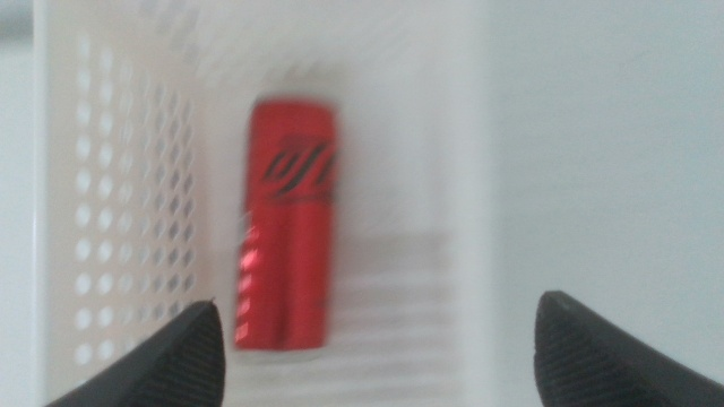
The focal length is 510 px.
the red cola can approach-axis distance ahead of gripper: 15.5 cm
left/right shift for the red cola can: left by 4.3 cm
